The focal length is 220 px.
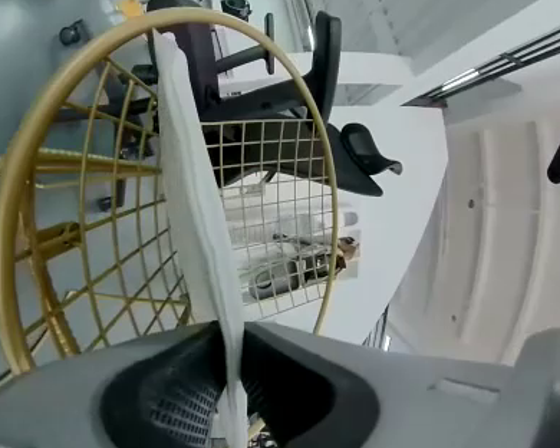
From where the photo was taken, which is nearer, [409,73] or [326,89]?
[326,89]

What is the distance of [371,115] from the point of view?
277.1 cm

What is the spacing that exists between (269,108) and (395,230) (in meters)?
3.111

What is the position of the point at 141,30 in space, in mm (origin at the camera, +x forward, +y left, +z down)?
(99, 87, -136)

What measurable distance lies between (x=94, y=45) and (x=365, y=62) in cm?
242.9

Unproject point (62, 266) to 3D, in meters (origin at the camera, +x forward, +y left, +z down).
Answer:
(0.431, 0.620, 0.132)

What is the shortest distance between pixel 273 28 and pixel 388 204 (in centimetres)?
276.4

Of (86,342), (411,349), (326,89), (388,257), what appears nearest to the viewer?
(326,89)

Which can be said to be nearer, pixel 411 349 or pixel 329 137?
pixel 329 137

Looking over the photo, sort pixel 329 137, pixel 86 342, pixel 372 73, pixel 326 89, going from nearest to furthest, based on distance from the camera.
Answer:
pixel 326 89
pixel 86 342
pixel 329 137
pixel 372 73

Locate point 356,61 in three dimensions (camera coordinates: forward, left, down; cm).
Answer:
(178.5, -78.9, -150.6)

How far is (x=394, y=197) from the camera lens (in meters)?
2.944

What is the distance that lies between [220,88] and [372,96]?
213.2cm

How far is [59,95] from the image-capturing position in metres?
0.067

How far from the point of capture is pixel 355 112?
107.75 inches

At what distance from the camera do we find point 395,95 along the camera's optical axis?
7.855 feet

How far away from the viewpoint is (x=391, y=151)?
2.869m

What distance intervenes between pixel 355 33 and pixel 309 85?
145.50 inches

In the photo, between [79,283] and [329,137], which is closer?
[79,283]

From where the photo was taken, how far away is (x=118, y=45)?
0.090 metres

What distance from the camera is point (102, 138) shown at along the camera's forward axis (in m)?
0.565

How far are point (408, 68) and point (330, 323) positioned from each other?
3.295 meters

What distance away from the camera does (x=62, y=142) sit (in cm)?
39.8
